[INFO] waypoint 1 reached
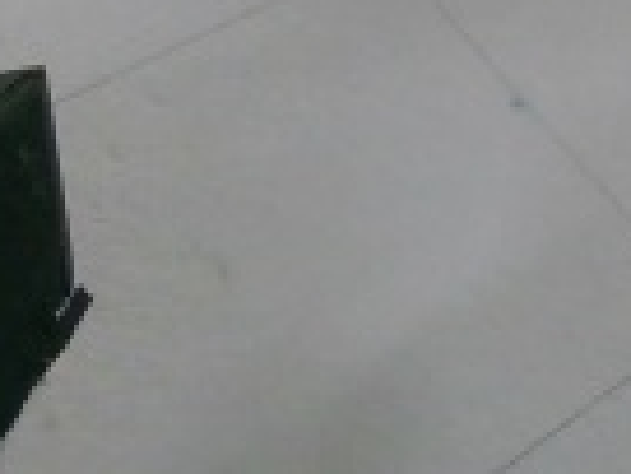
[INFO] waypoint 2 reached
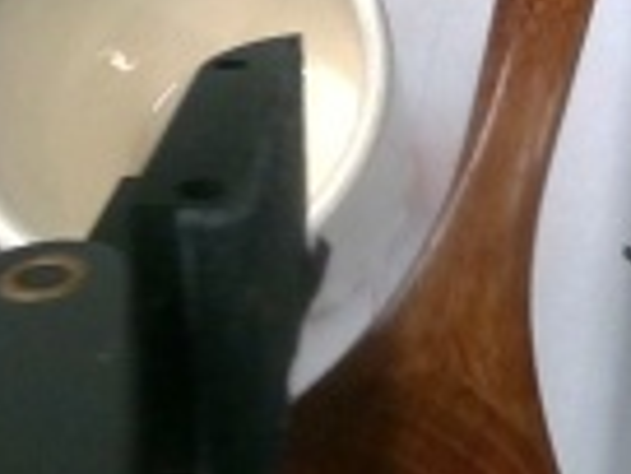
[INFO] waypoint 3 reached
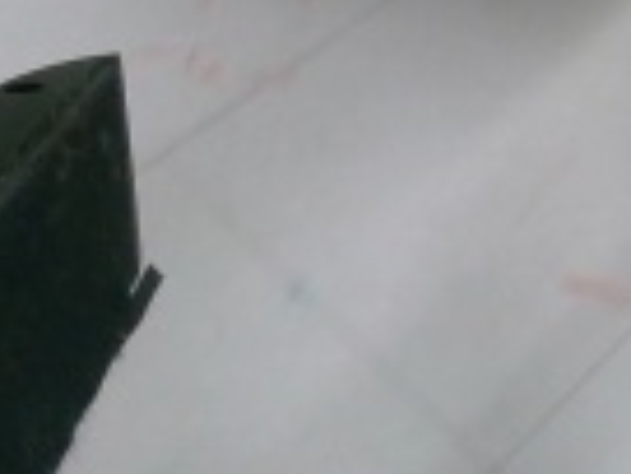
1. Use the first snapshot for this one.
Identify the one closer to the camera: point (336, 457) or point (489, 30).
point (336, 457)
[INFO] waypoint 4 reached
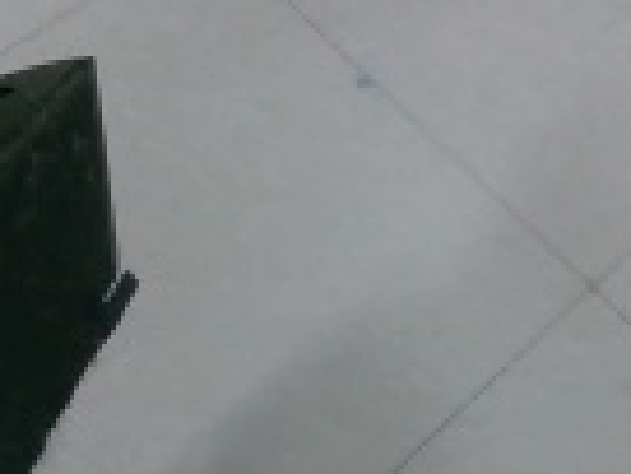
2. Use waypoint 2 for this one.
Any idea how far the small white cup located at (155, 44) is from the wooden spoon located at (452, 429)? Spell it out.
eleven centimetres
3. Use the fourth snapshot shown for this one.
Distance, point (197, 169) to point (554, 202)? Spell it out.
six centimetres
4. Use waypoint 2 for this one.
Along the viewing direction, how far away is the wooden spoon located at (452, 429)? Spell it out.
nine centimetres
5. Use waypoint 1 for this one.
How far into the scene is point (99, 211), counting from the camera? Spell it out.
seventeen centimetres
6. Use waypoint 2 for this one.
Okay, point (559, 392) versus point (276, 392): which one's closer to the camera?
point (276, 392)
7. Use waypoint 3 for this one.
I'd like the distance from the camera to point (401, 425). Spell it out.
eighteen centimetres
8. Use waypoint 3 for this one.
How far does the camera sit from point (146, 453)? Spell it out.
eighteen centimetres
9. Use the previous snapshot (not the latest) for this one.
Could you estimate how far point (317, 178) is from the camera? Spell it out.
twenty-one centimetres
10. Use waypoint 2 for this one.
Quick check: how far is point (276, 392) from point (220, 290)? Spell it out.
one centimetre
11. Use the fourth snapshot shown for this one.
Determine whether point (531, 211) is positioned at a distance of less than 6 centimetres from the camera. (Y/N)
N
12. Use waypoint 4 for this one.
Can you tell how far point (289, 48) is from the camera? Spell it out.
seventeen centimetres
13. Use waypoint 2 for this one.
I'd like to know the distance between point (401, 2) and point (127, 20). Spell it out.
six centimetres
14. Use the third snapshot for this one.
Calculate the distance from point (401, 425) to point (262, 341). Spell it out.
three centimetres
